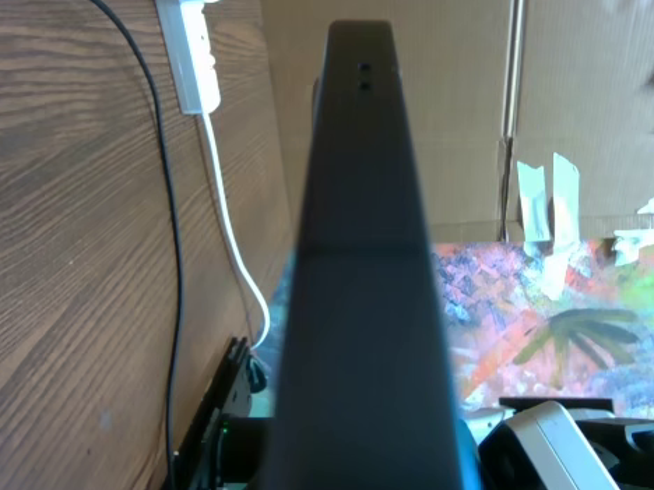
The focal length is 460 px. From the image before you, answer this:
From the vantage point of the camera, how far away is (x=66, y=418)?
11.77 inches

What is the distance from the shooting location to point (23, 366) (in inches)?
10.54

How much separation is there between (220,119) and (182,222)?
176 millimetres

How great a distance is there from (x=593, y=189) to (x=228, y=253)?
2.399 feet

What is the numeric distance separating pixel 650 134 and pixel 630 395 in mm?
669

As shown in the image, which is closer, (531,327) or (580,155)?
(580,155)

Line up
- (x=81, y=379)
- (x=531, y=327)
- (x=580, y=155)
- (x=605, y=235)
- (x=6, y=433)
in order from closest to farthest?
(x=6, y=433)
(x=81, y=379)
(x=580, y=155)
(x=605, y=235)
(x=531, y=327)

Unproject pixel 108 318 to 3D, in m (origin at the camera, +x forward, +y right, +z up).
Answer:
(0.346, -0.161, -0.055)

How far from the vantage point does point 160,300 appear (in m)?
0.42

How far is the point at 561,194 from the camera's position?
89.0 cm

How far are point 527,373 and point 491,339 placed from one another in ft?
0.47

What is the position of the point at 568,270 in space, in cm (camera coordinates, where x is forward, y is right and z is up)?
(95.9, 53.0, -5.5)

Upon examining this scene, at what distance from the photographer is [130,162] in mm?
382

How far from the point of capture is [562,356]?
1.06m

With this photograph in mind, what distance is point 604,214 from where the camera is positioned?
0.90 metres

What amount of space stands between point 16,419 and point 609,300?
1086 mm

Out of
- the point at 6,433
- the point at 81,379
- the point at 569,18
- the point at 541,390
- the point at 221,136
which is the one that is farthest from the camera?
the point at 541,390

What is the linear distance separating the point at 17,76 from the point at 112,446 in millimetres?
256

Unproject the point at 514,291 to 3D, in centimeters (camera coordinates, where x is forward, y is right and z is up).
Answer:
(99.8, 42.6, -10.4)

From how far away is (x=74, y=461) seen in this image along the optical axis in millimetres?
304

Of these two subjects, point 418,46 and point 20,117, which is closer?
point 20,117

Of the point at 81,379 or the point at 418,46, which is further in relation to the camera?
the point at 418,46

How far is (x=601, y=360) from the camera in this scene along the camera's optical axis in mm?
1052
